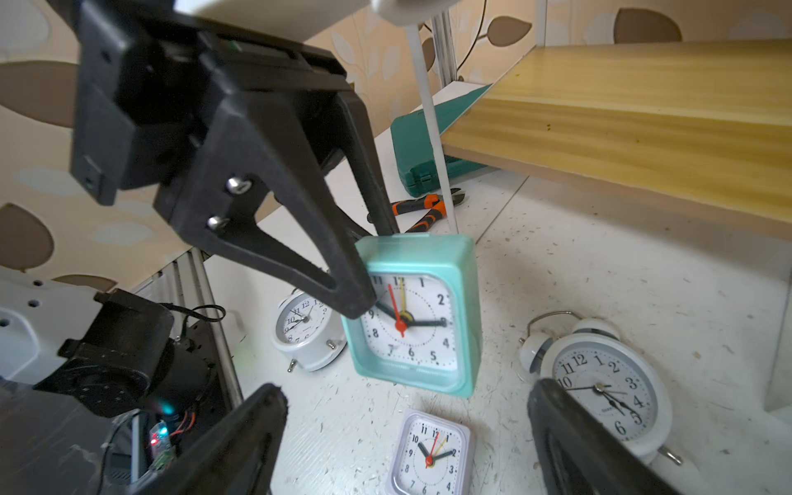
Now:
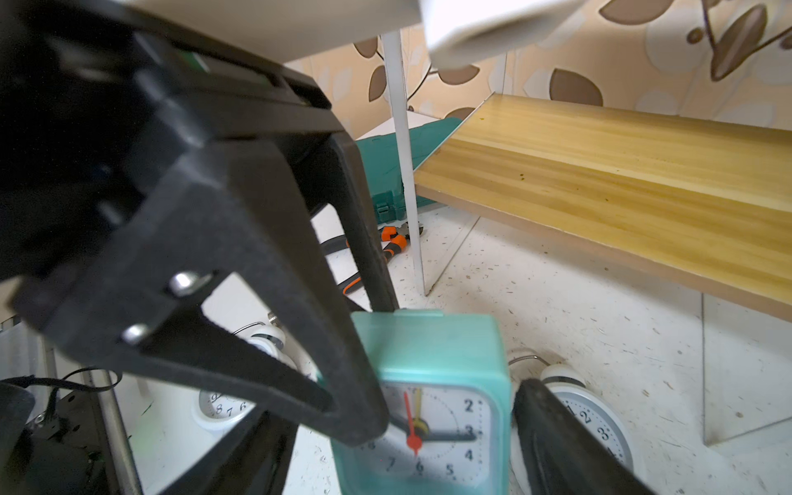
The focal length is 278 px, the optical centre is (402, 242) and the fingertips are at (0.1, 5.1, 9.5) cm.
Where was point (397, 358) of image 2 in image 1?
[384, 258]
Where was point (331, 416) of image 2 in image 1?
[333, 292]
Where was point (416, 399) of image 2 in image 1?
[401, 294]
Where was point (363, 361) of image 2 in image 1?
[352, 251]
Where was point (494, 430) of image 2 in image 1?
[452, 314]
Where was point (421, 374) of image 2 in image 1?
[397, 266]
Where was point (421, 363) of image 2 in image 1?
[399, 260]
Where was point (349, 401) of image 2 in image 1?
[343, 279]
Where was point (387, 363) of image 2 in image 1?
[375, 260]
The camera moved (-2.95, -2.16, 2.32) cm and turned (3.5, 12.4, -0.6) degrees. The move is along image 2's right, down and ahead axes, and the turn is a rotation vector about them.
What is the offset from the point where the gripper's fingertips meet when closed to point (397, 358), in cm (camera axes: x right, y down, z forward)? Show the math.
Same point in image 1: (384, 258)
Lens distortion: small
With the camera's turn undone = (384, 258) rotated by (-3.5, -12.4, 0.6) degrees = (321, 276)
Disparity in y = 276 - 358 = -82 px
Pixels from centre = 276 - 242 = 34 px
Depth = (focal length × move down - pixels from centre × move ahead) / disparity = (278 × (-2.16) - 34 × 2.32) / (-82) = (-600.48 - 78.88) / (-82) = -679.36 / (-82) = 8.3 cm
Right of the camera ≈ -0.1 cm
Down from the camera ≈ 3.2 cm
Offset = (right, down, depth) - fingertips = (-0.1, 3.2, 8.3) - (0.1, 5.1, 9.5) = (-0.2, -1.9, -1.2) cm
Between the fingers? no
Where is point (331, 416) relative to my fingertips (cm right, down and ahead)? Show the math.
Same point in image 1: (333, 292)
Lens distortion: small
With the camera's turn undone = (333, 292) rotated by (-3.5, -12.4, 0.6) degrees = (262, 314)
Disparity in y = 314 - 416 = -102 px
Pixels from centre = 314 - 242 = 72 px
Depth = (focal length × move down - pixels from centre × move ahead) / disparity = (278 × (-2.16) - 72 × 2.32) / (-102) = (-600.48 - 167.04) / (-102) = -767.52 / (-102) = 7.5 cm
Right of the camera ≈ -1.9 cm
Down from the camera ≈ 4.4 cm
Offset = (right, down, depth) - fingertips = (-1.9, 4.4, 7.5) - (0.1, 5.1, 9.5) = (-2.0, -0.7, -2.0) cm
Between the fingers? maybe
